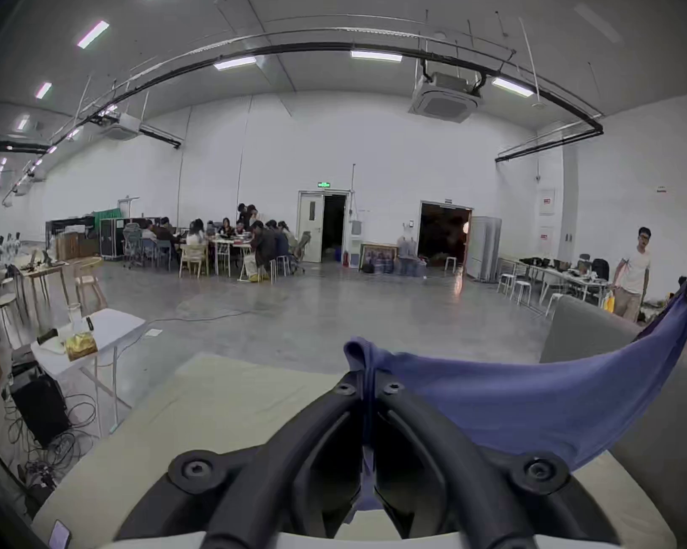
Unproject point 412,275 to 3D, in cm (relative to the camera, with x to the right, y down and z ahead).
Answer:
(181.0, 4.4, 610.2)

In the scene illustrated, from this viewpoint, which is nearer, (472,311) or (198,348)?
(198,348)

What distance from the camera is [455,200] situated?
6379 millimetres

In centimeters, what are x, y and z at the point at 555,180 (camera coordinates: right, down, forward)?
(645.4, -287.2, 501.7)

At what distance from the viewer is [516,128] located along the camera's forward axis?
5.596m

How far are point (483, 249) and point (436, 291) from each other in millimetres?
2193

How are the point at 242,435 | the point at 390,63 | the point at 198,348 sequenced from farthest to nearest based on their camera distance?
the point at 390,63
the point at 198,348
the point at 242,435

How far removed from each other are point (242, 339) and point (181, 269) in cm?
340.1

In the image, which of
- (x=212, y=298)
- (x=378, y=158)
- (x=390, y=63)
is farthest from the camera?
(x=378, y=158)

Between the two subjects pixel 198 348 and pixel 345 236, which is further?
pixel 345 236

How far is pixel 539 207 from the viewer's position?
233.27 inches

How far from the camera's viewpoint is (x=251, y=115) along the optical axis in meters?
6.075

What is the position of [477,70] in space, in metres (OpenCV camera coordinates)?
(1.792, -2.854, 2.166)

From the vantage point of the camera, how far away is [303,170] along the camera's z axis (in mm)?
6431

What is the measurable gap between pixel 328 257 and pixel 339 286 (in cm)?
265.5

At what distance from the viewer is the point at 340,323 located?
3090 mm

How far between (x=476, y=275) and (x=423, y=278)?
1.618 meters

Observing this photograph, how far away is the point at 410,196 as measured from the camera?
21.149 feet

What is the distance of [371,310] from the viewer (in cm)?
364.6

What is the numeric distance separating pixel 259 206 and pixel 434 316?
18.735ft

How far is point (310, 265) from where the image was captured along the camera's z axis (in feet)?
21.667

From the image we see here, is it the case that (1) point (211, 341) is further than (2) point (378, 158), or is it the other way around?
(2) point (378, 158)

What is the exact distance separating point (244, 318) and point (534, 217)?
8716mm
